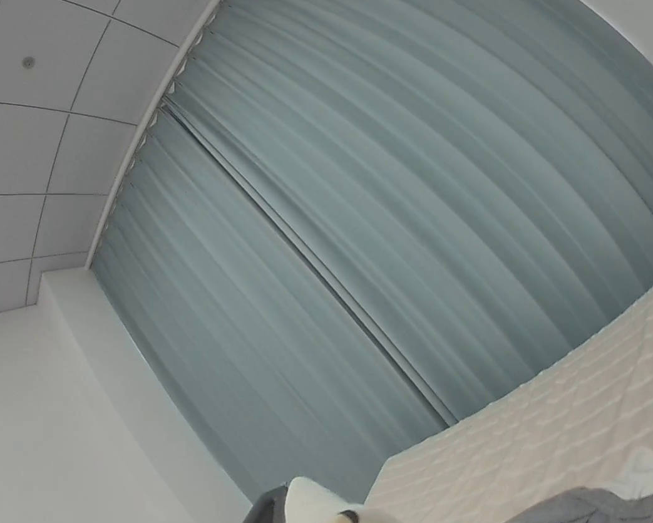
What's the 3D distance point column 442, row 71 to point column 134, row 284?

About 7.7 feet.

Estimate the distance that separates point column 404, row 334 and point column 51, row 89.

About 7.4 feet.

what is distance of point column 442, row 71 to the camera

About 4.2 feet.

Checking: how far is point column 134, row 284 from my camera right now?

About 7.2 feet.

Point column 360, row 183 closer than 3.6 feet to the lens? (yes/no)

No.

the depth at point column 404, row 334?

About 4.7 feet.

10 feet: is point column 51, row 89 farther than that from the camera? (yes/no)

No.

